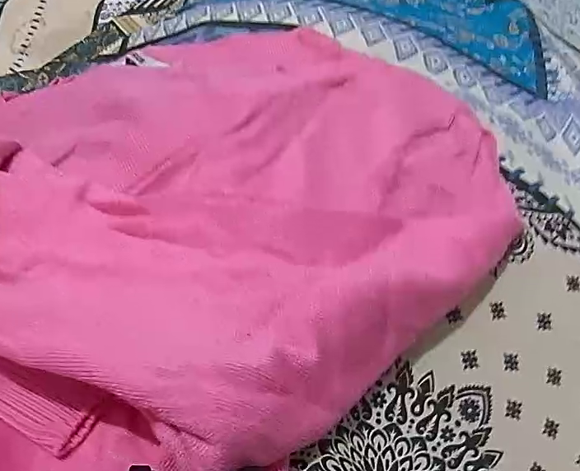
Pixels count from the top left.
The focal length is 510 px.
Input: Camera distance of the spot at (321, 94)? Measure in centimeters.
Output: 20.7 cm.
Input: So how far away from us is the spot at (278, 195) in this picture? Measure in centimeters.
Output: 17.0 cm.
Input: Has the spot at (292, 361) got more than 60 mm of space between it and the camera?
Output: Yes.
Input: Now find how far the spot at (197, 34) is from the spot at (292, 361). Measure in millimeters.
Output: 216 mm.
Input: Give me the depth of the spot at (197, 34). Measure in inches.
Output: 10.8 in.
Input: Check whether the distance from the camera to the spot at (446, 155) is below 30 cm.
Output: Yes.
